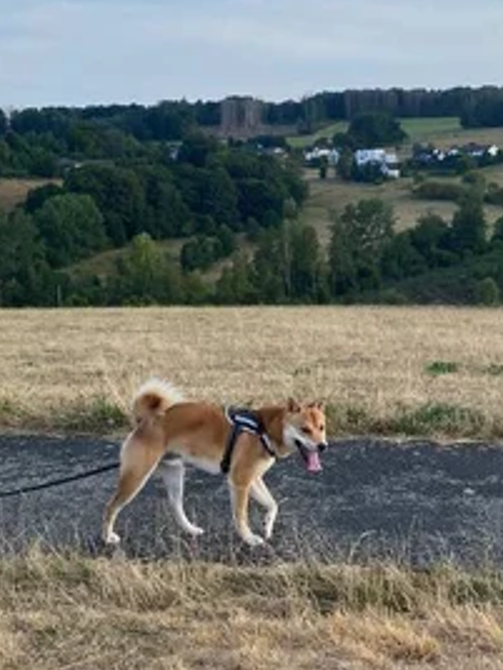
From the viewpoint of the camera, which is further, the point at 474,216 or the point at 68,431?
the point at 474,216

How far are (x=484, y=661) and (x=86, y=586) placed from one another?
7.59 feet

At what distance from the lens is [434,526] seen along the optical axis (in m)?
7.55

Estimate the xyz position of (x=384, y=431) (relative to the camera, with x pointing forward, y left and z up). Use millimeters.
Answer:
(10371, -1267, -912)

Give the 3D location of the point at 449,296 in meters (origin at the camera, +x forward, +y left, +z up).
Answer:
(68.48, -12.60, 2.51)

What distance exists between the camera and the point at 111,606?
233 inches

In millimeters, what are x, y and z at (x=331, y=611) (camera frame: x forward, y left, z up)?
(5834, -424, -1458)

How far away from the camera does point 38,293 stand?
68815 mm

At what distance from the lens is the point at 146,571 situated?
638 centimetres

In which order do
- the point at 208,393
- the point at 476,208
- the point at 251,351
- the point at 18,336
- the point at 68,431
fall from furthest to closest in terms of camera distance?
the point at 476,208, the point at 18,336, the point at 251,351, the point at 208,393, the point at 68,431

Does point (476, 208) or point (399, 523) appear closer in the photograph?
point (399, 523)

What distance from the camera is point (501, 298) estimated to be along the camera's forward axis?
69.0 metres

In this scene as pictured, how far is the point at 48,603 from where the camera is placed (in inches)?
235

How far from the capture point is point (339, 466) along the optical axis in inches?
362

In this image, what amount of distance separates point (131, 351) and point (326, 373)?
17.9 feet

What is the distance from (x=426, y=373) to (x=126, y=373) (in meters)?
4.28

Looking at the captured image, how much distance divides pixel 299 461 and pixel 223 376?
6554 millimetres

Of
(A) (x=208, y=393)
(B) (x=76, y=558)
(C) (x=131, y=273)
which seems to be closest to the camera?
(B) (x=76, y=558)

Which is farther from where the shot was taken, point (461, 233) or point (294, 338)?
point (461, 233)

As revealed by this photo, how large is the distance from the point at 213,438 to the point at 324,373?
8.18 meters

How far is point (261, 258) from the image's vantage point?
74.8m

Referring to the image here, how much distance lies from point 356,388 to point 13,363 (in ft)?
22.3

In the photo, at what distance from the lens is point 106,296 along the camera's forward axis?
65293 millimetres
